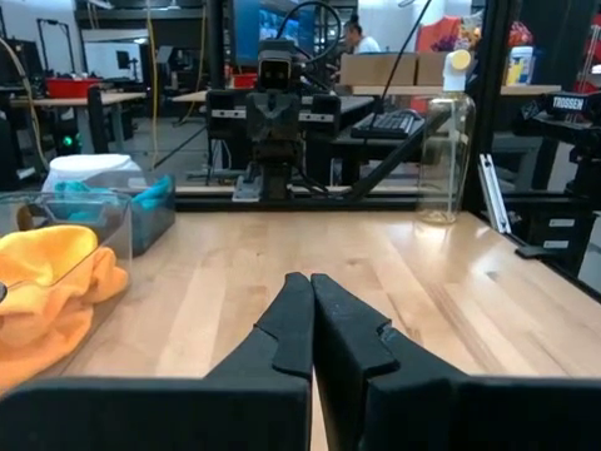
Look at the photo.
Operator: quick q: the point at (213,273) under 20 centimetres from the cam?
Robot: no
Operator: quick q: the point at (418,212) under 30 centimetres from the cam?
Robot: no
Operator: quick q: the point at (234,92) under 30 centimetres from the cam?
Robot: no
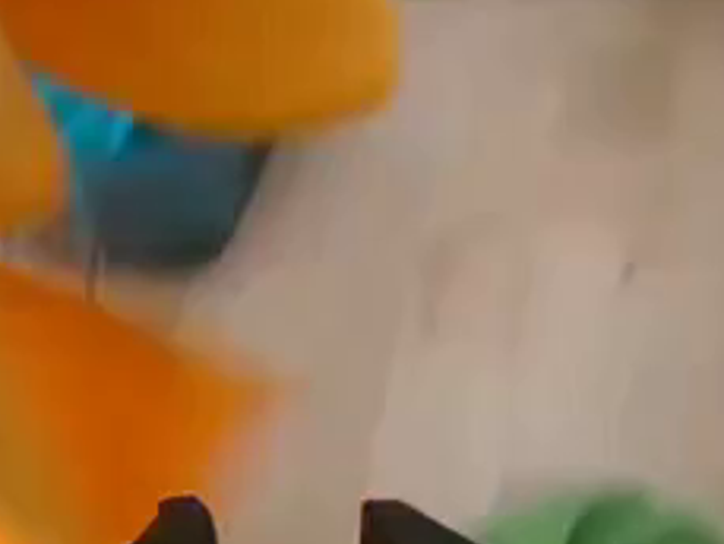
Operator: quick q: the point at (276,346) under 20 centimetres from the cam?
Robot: no
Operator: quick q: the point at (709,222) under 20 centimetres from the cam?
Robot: no
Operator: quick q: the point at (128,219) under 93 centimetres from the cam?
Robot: yes
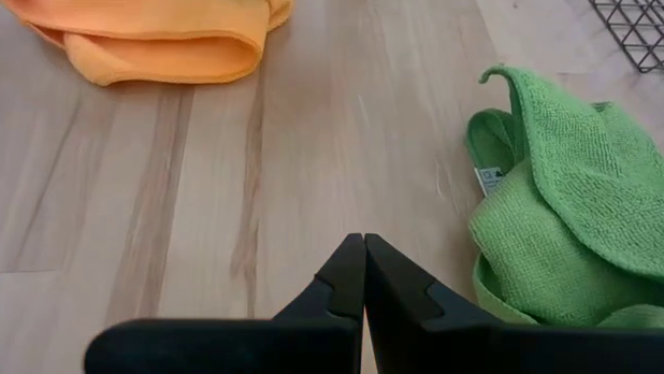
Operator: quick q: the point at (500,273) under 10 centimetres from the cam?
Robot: no
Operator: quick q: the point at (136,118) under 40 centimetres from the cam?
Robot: yes
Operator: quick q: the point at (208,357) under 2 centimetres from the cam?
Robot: no
